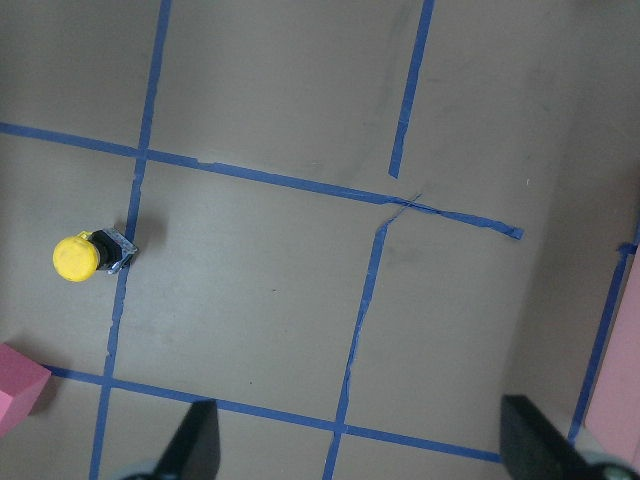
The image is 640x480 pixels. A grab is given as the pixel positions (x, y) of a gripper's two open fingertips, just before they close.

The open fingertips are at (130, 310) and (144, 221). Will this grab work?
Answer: No

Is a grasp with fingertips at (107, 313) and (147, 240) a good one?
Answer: No

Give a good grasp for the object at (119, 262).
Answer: [[56, 227], [125, 283]]

